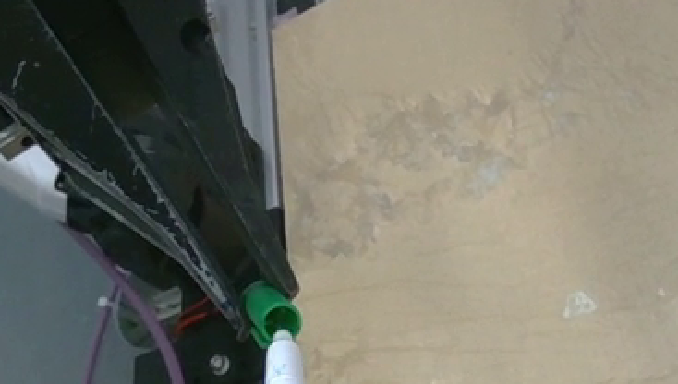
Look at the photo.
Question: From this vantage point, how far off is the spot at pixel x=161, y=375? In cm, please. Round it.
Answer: 55 centimeters

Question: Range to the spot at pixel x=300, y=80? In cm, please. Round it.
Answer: 65 centimeters

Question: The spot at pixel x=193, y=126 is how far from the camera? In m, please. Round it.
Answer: 0.21 meters

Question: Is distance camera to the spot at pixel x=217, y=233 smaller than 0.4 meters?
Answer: Yes

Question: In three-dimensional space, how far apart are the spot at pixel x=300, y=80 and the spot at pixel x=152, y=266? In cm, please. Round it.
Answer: 21 centimeters

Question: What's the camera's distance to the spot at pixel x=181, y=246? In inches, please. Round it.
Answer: 8 inches

